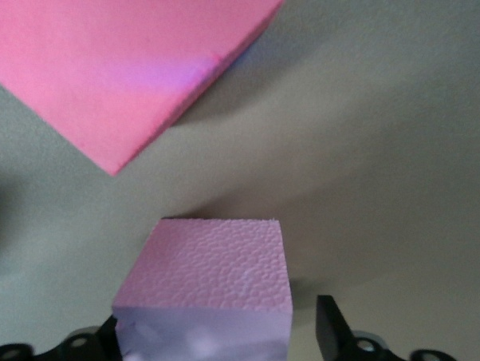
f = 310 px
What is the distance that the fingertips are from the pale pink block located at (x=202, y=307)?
Around 0.070m to the pale pink block located at (x=202, y=307).

